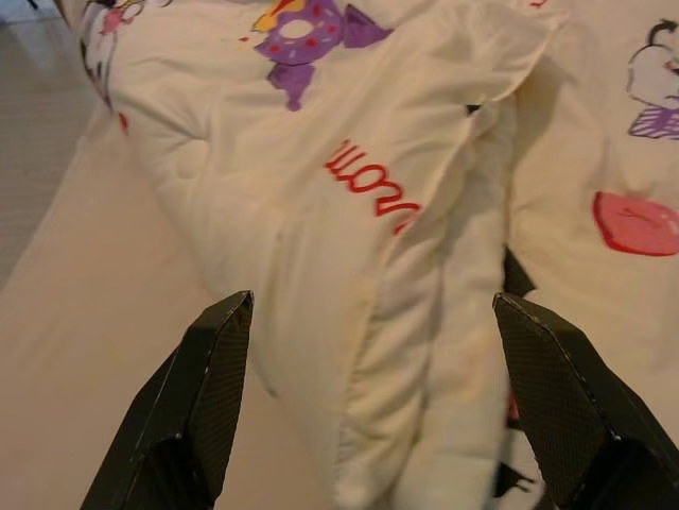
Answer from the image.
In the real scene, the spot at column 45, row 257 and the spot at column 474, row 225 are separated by 40 centimeters, point to point.
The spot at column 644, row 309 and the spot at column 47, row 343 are 44 centimeters apart.
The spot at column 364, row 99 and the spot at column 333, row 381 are 21 centimeters apart.
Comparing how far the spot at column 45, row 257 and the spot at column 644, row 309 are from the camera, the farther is the spot at column 45, row 257.
